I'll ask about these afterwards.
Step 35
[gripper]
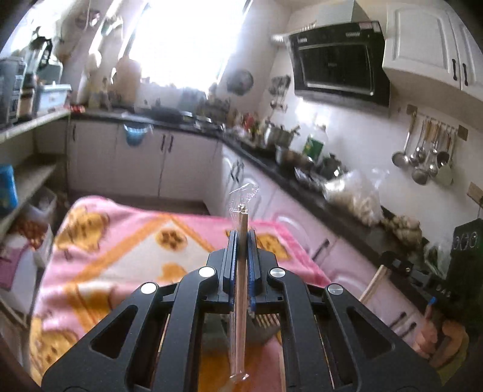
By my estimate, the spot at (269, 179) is 0.92m from the camera.
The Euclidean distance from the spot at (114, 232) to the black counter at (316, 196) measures 0.72m.
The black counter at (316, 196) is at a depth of 0.71m.
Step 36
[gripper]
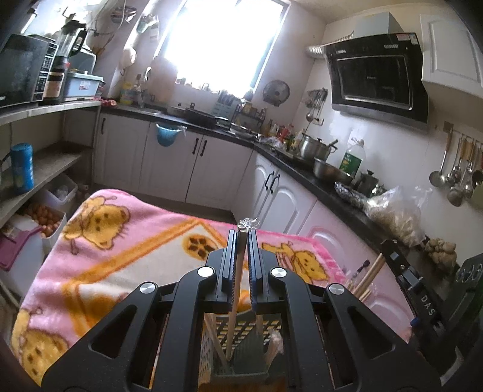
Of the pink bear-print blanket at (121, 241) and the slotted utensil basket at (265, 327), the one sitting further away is the pink bear-print blanket.
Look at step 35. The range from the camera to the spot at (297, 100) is 1.51m.
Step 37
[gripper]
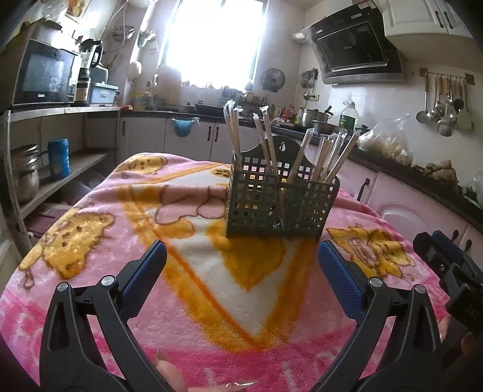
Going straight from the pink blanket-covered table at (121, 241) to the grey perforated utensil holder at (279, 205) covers 0.24m.
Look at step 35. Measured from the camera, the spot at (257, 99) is 1.98m away.
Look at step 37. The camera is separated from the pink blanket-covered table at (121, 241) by 0.22m.
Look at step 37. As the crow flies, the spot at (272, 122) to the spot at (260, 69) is 0.75m.
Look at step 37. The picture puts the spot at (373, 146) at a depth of 0.61m.
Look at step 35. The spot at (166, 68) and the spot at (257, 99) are 1.10m apart.
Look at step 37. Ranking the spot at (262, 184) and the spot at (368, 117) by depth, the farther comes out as the spot at (368, 117).
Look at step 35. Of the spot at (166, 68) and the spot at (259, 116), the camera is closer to the spot at (166, 68).
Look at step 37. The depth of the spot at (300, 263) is 0.25m.
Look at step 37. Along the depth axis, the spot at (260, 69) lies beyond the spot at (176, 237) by 1.59m.
